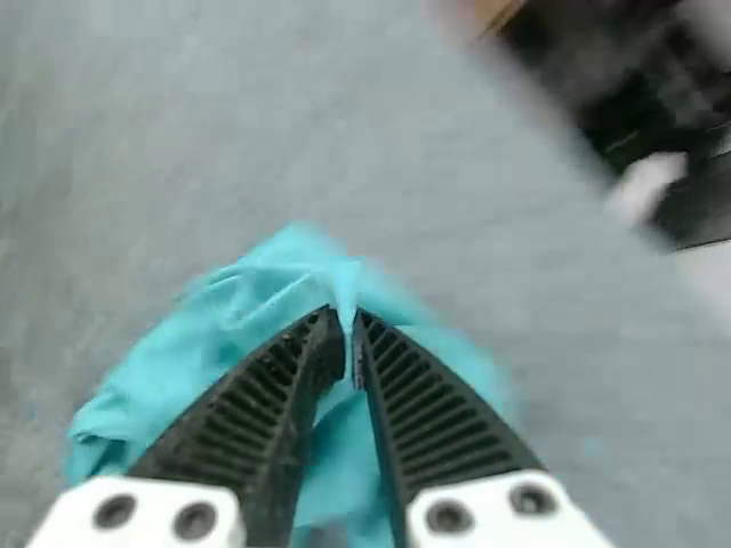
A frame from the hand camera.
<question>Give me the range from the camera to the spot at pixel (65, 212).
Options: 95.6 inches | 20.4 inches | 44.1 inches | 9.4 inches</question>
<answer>9.4 inches</answer>
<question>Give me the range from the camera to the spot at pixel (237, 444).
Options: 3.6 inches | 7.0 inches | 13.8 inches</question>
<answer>3.6 inches</answer>
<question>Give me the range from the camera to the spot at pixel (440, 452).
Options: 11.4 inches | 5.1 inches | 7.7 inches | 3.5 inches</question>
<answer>3.5 inches</answer>
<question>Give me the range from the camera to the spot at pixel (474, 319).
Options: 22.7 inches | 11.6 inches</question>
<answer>11.6 inches</answer>
